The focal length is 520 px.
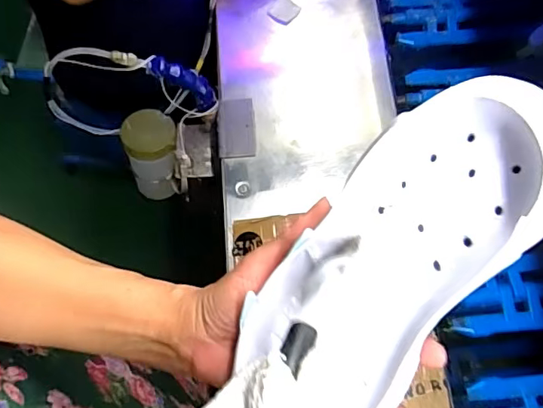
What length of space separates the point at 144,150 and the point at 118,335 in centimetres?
41.1

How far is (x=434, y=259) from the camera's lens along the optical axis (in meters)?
0.25

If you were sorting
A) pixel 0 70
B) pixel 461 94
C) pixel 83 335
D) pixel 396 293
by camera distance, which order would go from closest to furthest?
pixel 461 94, pixel 396 293, pixel 83 335, pixel 0 70

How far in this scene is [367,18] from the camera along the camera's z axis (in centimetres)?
74.3

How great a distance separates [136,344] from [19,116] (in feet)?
4.20

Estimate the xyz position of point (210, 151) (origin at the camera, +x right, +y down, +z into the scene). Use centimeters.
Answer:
(-8.9, -7.6, 75.0)

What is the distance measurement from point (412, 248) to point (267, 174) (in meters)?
0.43

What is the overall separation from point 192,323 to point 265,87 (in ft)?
1.54

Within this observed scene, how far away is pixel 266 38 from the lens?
0.75 meters

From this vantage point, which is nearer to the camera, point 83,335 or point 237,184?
point 83,335

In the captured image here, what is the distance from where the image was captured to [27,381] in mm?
358

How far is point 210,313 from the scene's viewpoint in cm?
31.1

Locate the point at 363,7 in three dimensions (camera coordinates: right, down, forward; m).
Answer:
(0.134, -0.284, 0.751)

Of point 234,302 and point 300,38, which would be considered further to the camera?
point 300,38

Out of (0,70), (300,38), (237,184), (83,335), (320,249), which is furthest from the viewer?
(0,70)

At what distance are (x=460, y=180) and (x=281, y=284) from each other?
0.11 meters

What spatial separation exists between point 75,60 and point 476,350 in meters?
0.70

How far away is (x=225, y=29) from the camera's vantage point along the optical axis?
29.86 inches

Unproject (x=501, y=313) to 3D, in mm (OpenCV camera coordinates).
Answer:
(281, 133, 630)

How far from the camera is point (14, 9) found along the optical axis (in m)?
1.05

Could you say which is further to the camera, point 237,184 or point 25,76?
point 25,76

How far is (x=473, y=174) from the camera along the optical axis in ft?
0.78

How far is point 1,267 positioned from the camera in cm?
32.2
